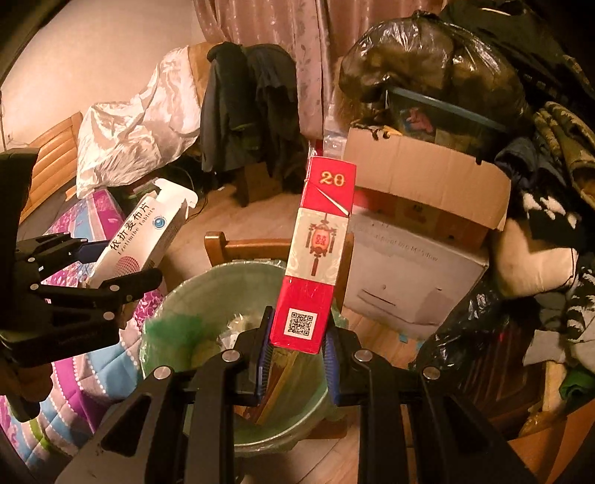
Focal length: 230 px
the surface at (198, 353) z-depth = 31.3 centimetres
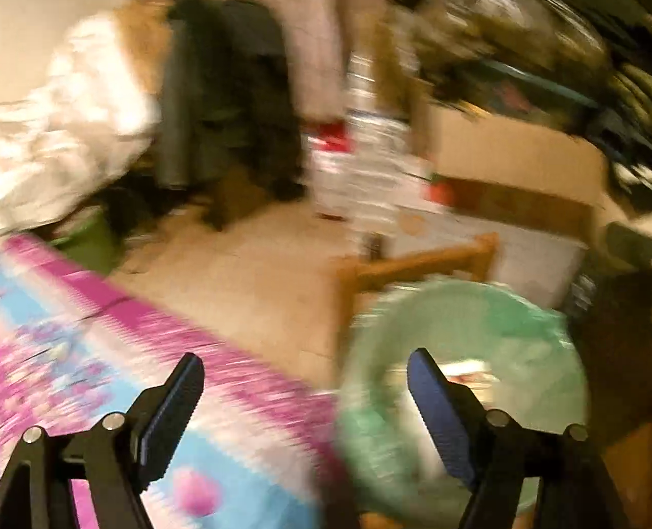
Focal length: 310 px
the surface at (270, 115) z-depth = 104.3 centimetres
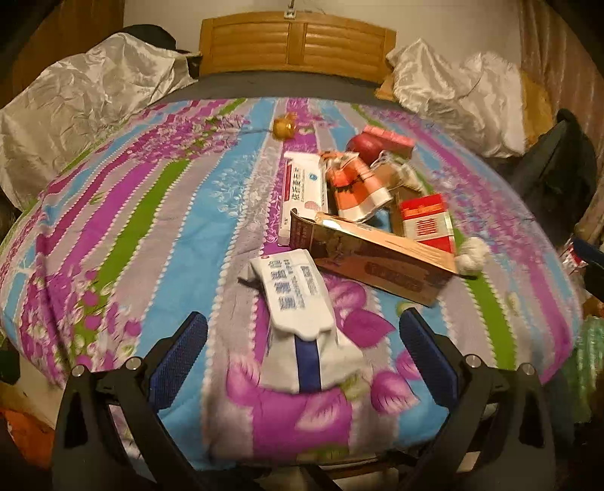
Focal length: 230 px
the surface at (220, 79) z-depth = 108.6 centimetres
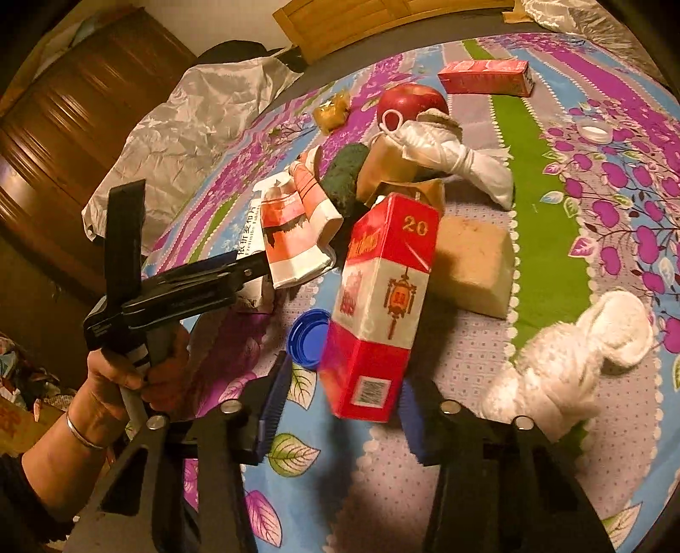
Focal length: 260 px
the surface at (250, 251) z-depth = 22.3 centimetres
